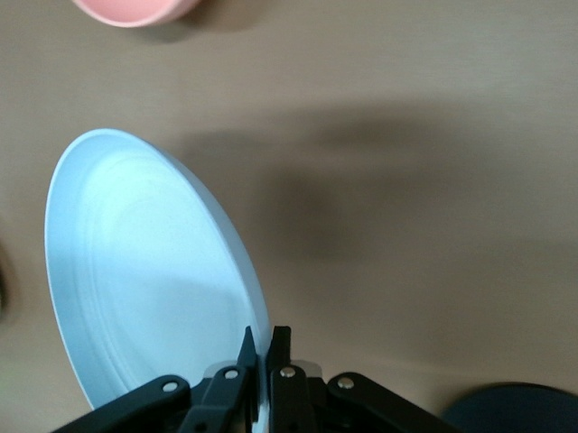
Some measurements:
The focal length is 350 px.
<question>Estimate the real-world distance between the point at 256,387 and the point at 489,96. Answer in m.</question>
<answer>About 0.227 m.</answer>
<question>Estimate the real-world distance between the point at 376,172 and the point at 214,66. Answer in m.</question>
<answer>About 0.162 m.</answer>
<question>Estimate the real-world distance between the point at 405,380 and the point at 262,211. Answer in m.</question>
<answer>About 0.199 m.</answer>
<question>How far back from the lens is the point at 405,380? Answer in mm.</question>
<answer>About 312 mm.</answer>
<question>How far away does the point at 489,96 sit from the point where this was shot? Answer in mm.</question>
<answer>About 230 mm.</answer>
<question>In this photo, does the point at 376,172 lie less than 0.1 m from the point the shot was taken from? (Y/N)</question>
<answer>N.</answer>
